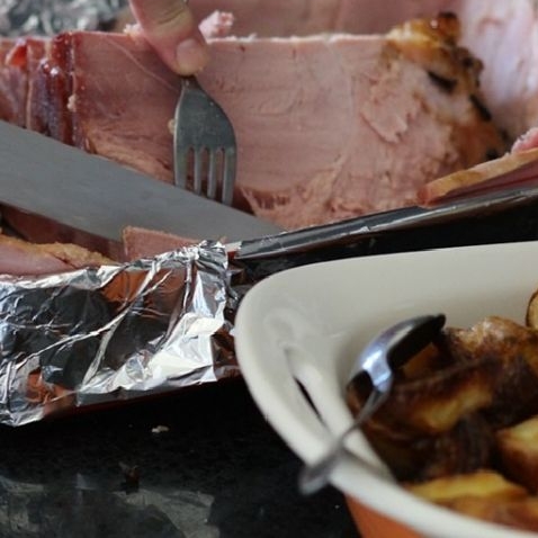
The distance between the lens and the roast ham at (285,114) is 88 centimeters.
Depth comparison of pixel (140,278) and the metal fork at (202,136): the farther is the metal fork at (202,136).
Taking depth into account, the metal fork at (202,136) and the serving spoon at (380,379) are 26 centimeters apart.
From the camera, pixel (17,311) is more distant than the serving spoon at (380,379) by 12 centimeters.
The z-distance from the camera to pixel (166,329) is 73 centimeters.
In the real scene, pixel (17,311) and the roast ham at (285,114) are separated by 20 centimeters, point to point.
